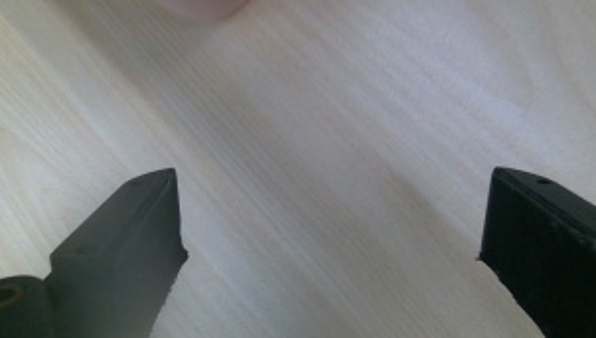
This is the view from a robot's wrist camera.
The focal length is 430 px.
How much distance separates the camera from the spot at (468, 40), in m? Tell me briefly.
From where the picture was taken, the spot at (468, 40) is about 0.154 m away.

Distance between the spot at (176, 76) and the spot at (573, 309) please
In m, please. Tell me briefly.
Measured point to point, the spot at (176, 76) and the spot at (573, 309) are 0.152 m apart.

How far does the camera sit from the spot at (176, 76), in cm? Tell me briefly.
The spot at (176, 76) is at a depth of 17.3 cm.

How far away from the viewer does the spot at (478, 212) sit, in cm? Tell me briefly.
From the lens, the spot at (478, 212) is about 15.8 cm away.

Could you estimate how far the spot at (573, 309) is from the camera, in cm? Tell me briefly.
The spot at (573, 309) appears at a camera distance of 7.3 cm.

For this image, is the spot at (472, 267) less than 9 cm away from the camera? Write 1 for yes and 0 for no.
0

